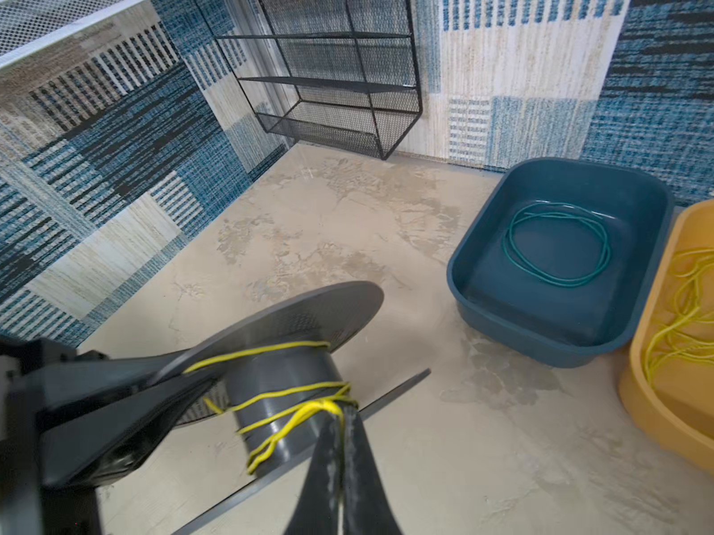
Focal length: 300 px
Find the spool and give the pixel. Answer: (288, 370)
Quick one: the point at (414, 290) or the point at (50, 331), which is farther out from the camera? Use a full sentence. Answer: Between the point at (414, 290) and the point at (50, 331), the one that lies farther from the camera is the point at (50, 331).
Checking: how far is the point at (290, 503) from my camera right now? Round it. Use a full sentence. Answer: Looking through the camera, the point at (290, 503) is about 30 centimeters away.
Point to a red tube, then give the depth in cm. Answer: I can't tell, because I don't see any red tube.
